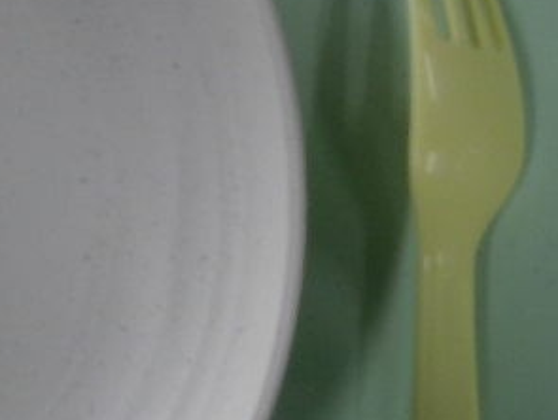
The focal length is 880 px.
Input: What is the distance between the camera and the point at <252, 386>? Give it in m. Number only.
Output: 0.140
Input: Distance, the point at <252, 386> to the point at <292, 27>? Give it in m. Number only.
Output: 0.066
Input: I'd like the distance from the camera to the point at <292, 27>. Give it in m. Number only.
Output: 0.164
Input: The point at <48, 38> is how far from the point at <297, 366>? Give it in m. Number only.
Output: 0.075
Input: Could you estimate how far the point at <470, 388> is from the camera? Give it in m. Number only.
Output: 0.156
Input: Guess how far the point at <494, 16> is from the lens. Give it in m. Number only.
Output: 0.157
